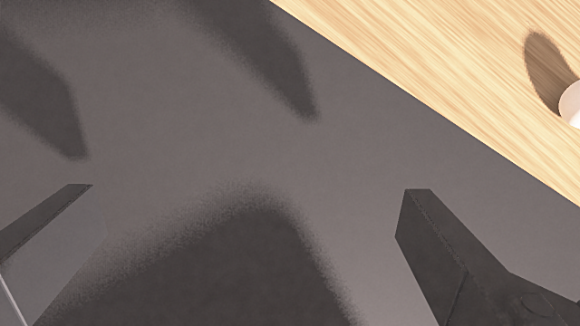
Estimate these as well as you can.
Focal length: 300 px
[INFO] lateral correction for the spot at [385, 2]: Right.
[INFO] sideways move to the spot at [246, 11]: Left 0.6 centimeters.
[INFO] Own-frame vertical end effector shift toward the spot at [246, 11]: Up.
[INFO] the spot at [246, 11] along-axis distance ahead of gripper: 7.2 centimeters.
[INFO] fingertips → the spot at [555, 188]: 15.9 centimeters.
